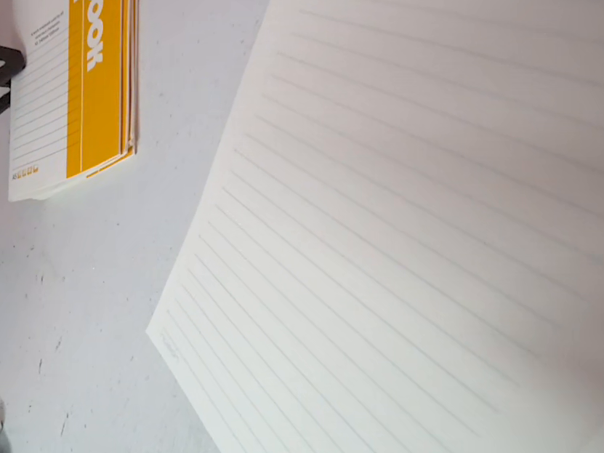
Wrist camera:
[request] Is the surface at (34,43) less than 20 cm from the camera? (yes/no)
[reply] No
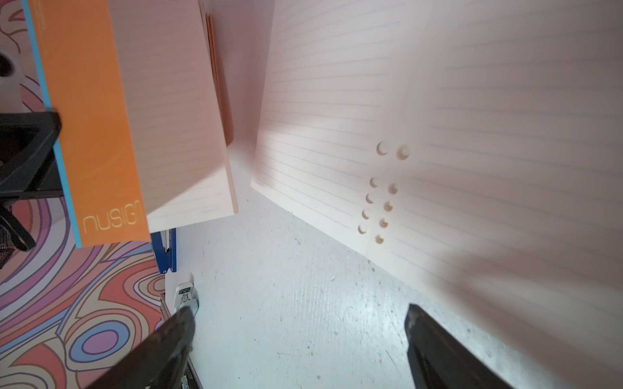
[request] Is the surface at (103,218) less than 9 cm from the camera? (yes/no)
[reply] No
